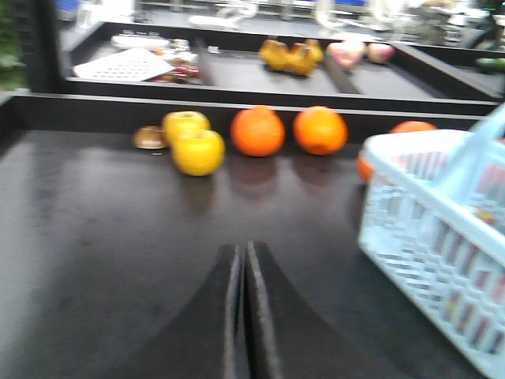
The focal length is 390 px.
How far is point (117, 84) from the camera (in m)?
0.854
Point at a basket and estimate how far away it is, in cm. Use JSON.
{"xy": [432, 232], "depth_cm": 40.2}
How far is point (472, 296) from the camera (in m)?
0.374
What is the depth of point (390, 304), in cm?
45.6
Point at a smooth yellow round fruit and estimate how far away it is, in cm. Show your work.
Location: (199, 150)
Edge pixels: (172, 152), (224, 152)
Span in pixels = 224 − 172 = 52 px
Actual span ≈ 8.8 cm
Depth = focal length × actual span / span in pixels = 390 × 8.8 / 52 = 66.0 cm
